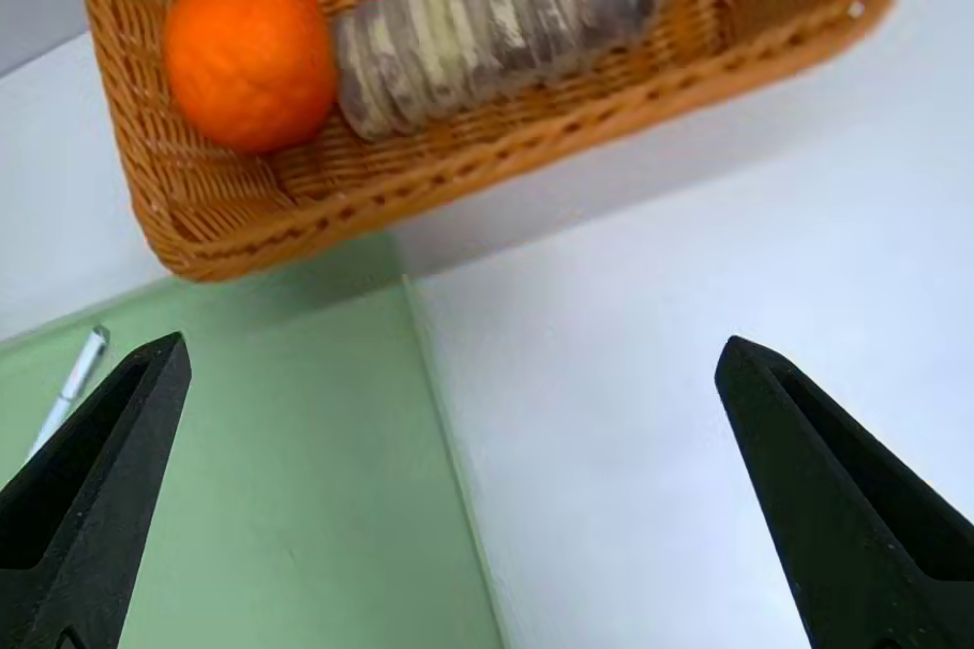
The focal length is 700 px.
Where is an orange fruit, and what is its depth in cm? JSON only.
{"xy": [249, 46], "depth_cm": 28.9}
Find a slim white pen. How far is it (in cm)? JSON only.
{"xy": [96, 341], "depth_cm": 40.4}
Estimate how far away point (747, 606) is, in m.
0.310
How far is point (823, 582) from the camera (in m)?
0.086
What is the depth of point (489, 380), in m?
0.346
